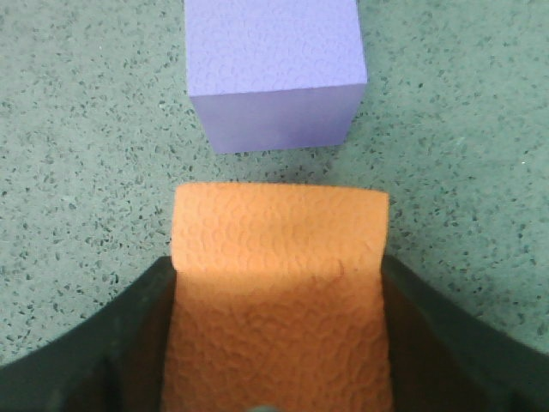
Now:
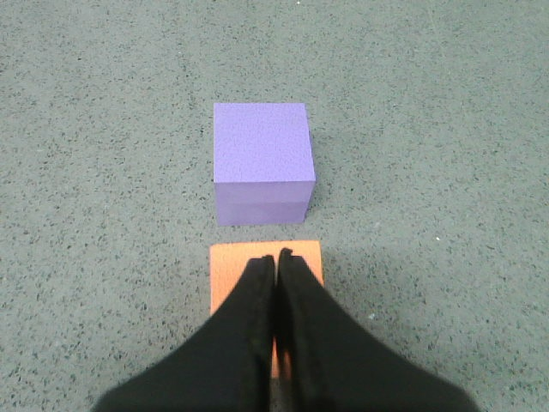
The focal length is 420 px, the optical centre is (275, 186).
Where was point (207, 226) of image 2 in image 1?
[199, 154]
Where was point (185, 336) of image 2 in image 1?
hidden
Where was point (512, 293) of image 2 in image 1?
out of view
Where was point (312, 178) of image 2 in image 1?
[362, 79]
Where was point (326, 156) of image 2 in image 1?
[379, 32]
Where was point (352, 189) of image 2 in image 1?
[420, 84]
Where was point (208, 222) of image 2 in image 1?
[201, 149]
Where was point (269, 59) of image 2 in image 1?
out of view
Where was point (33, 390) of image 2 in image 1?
out of view
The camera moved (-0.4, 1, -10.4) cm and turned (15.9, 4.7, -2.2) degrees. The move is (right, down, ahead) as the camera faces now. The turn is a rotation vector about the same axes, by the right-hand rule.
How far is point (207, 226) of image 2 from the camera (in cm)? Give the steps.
Match in image 1: (199, 154)
Lens distortion: small
Without the rotation = (199, 154) rotated by (-15.9, -4.7, 2.2) degrees = (160, 269)
Shift in x = 160 − 207 = -47 px
Pixels from centre = 160 − 275 = -115 px
Depth = (focal length × move right − pixels from centre × move ahead) ÷ shift = (420 × (-0.4) − (-115) × (-10.4)) ÷ (-47) = (-168 − 1196) ÷ (-47) = -1364 ÷ (-47) = 29.0 cm
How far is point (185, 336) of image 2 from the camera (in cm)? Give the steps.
Match in image 1: hidden, so can't triangulate
Estimated depth ≈ 25.6 cm
